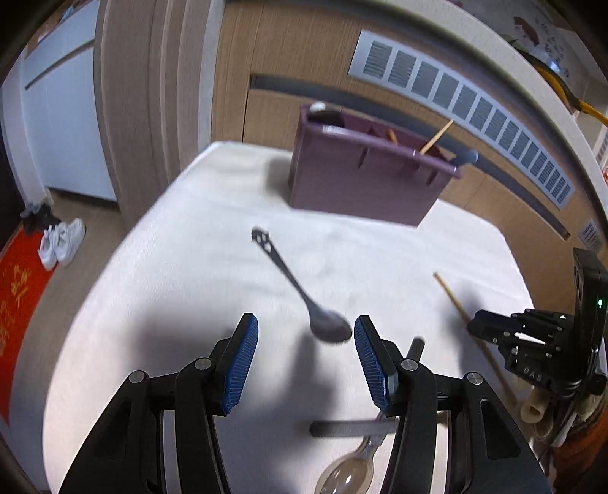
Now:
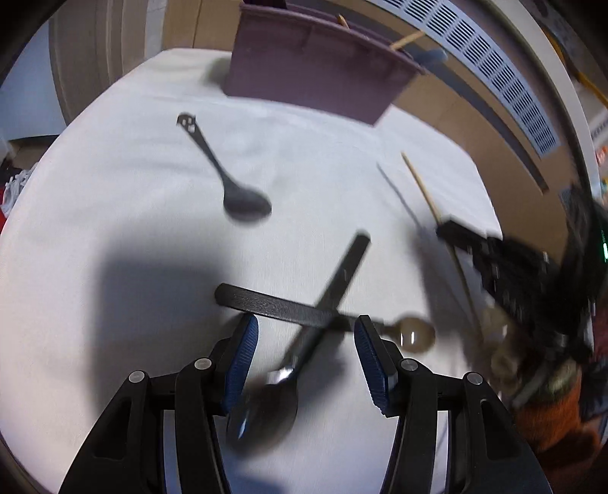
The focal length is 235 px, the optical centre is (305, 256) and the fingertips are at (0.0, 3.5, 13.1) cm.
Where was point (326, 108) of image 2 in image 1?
[379, 217]
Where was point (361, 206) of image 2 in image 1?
[415, 316]
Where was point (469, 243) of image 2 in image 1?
[494, 335]
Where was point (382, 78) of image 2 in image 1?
[425, 185]
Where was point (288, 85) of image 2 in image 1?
[347, 200]
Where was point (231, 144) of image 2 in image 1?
[306, 265]
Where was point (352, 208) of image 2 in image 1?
[409, 318]
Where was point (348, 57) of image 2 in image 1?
[398, 172]
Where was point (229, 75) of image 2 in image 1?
[293, 188]
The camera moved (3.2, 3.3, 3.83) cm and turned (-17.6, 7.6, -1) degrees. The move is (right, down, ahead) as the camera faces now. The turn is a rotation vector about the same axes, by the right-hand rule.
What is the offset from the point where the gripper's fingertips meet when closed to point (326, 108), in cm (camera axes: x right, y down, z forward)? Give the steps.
Same point in image 1: (379, 217)
Lens distortion: too large to triangulate
Depth ≈ 21.9 cm
Right of the camera ≈ 2.3 cm
Down from the camera ≈ -16.2 cm
From the fingertips = (right, down, depth) − fingertips = (2.3, -16.2, 21.9) − (0.0, 3.5, 13.1) = (2.3, -19.7, 8.8) cm
If I closed now, would that point be between the fingertips? no
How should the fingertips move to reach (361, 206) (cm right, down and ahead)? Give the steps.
Same point in image 1: (415, 316)
Lens distortion: too large to triangulate
Depth ≈ 18.4 cm
Right of the camera ≈ 4.5 cm
Down from the camera ≈ -4.1 cm
From the fingertips = (right, down, depth) − fingertips = (4.5, -4.1, 18.4) − (0.0, 3.5, 13.1) = (4.5, -7.6, 5.3) cm
If I closed now, would that point be between the fingertips? no
